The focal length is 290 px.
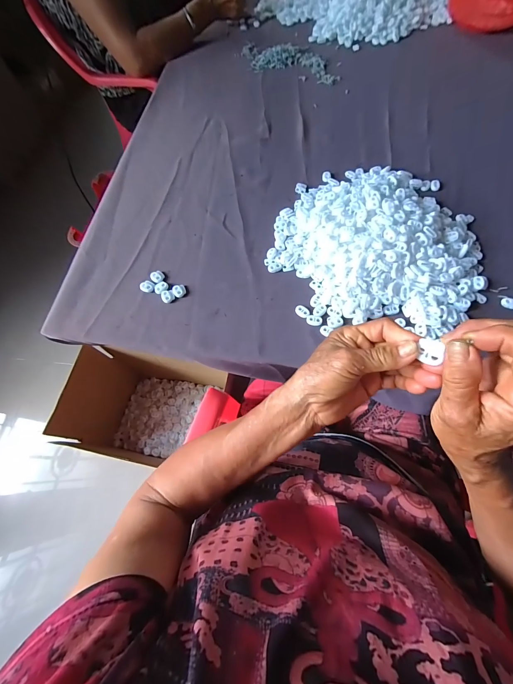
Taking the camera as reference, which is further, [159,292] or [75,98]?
[75,98]

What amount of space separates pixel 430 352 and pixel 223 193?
0.466 m

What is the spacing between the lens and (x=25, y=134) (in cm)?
142.7

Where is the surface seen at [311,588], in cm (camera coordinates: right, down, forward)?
(4.0, 17.7, 20.5)

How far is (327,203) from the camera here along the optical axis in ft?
1.567

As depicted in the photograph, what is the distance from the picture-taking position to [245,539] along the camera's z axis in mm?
235

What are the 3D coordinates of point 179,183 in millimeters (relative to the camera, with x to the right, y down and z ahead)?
(-150, -308, 556)

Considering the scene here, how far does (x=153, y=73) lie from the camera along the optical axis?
2.400 feet

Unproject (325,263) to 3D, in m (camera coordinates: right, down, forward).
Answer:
(0.106, -0.121, 0.439)

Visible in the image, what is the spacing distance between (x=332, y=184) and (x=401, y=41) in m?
0.554

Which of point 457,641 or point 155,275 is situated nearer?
point 457,641

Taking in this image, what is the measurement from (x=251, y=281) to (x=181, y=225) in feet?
0.579

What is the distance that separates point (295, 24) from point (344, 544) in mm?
1163

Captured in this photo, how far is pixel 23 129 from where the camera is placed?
140.8cm

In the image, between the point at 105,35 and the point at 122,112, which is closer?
the point at 105,35

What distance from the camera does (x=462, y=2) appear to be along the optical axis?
70.1 cm

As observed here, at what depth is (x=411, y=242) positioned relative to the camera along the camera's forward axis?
42.5 cm

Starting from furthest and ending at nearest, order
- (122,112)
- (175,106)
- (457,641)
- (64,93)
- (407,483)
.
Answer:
(64,93) > (122,112) > (175,106) > (407,483) > (457,641)

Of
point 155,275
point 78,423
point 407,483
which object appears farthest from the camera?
point 78,423

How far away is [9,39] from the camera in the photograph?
1279mm

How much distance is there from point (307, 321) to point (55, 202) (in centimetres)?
189.8

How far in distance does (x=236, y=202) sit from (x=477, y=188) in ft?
1.413

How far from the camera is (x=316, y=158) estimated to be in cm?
56.1
